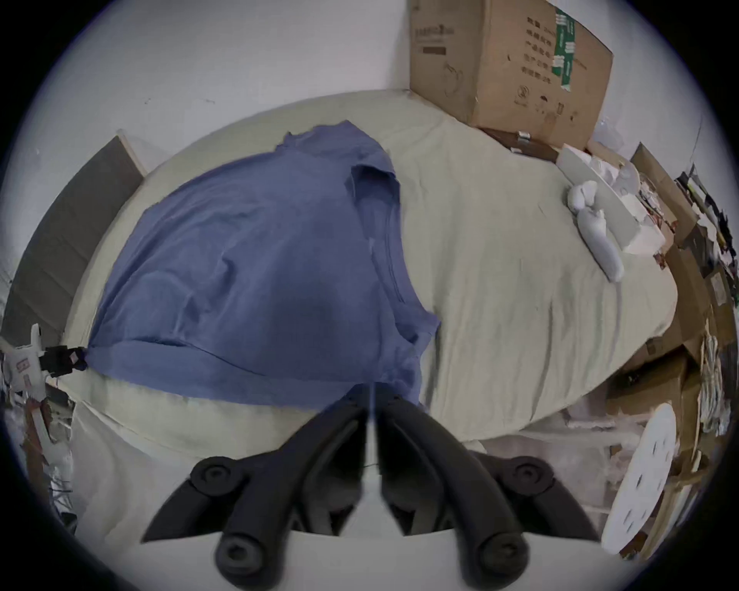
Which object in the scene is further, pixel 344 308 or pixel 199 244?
pixel 199 244

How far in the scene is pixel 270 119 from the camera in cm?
55.9

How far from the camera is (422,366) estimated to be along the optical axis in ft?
0.536

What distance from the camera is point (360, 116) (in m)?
0.447

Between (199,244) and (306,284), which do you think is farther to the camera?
(199,244)

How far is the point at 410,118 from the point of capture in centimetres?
43.0

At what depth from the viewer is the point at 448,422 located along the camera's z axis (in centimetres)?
14.2

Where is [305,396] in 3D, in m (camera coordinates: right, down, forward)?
(-0.051, 0.081, 0.160)

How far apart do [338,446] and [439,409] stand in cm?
11.1

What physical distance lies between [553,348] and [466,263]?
126 millimetres

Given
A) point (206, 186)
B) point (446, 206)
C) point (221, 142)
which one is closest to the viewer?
point (446, 206)

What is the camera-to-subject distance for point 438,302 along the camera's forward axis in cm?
19.0

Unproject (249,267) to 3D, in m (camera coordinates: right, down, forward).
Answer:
(-0.140, -0.033, 0.231)

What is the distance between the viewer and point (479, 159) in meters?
0.318

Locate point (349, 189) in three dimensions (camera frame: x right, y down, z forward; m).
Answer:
(-0.027, -0.144, 0.272)

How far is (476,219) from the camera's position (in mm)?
239

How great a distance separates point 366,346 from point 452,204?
0.209 metres

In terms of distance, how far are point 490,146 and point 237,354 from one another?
0.572m

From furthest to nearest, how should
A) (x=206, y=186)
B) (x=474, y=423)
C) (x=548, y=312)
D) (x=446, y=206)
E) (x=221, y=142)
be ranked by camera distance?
(x=221, y=142)
(x=206, y=186)
(x=446, y=206)
(x=548, y=312)
(x=474, y=423)

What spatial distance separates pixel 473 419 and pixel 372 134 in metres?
0.494

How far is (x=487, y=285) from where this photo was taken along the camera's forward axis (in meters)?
0.196

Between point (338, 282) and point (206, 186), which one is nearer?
point (338, 282)

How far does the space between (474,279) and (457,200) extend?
124 millimetres
